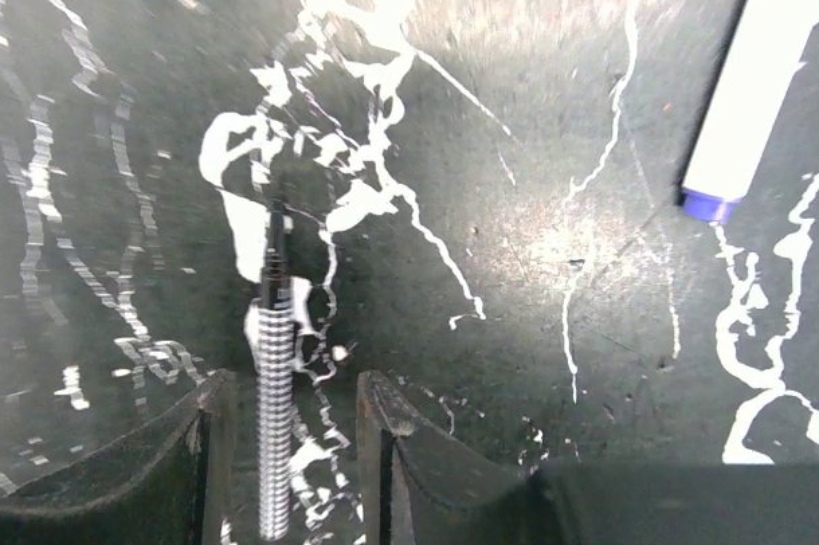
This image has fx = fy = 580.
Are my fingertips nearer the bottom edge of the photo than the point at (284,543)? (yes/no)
no
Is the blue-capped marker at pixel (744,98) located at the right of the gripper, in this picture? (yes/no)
yes
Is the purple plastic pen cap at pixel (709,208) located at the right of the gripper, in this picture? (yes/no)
yes
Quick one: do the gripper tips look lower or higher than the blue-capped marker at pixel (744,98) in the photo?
lower
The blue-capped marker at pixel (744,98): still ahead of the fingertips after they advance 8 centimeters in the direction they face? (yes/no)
no
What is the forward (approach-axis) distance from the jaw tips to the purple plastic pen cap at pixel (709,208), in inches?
1.0
